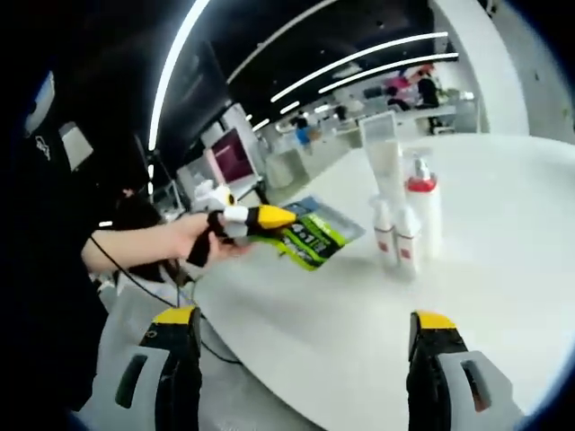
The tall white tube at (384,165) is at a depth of 8.9 in.
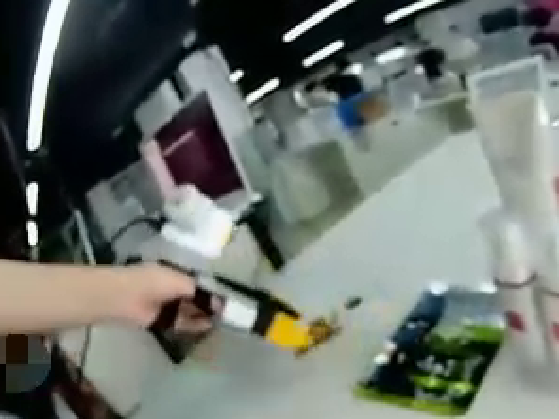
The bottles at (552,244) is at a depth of 6.9 in.
